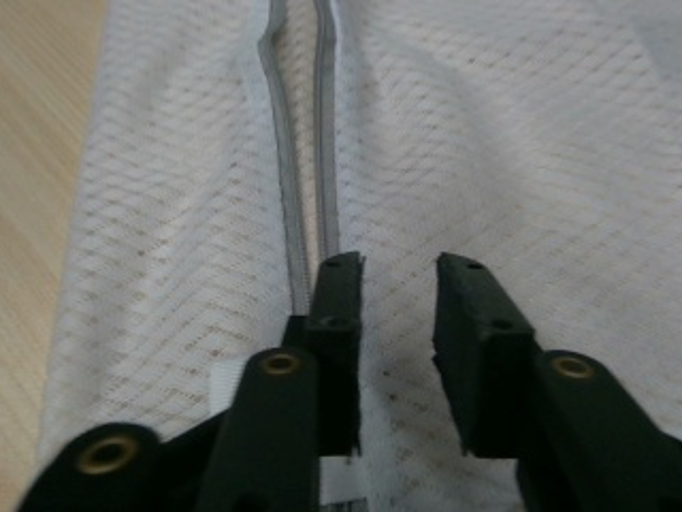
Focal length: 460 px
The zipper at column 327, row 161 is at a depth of fifteen centimetres.
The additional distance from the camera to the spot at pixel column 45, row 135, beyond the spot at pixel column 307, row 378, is nine centimetres.
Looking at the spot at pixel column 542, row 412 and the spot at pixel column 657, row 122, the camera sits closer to the spot at pixel column 542, row 412.
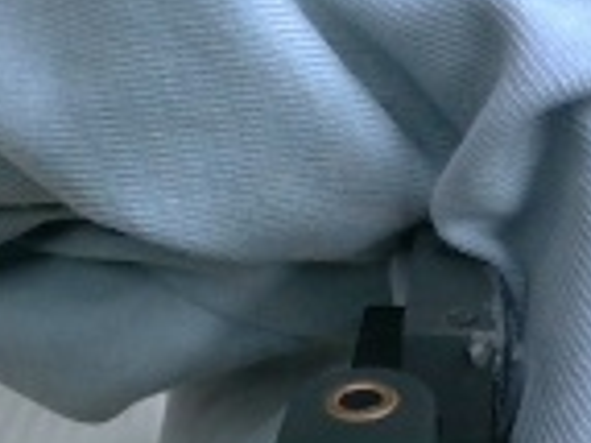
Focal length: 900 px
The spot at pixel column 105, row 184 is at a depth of ten centimetres.
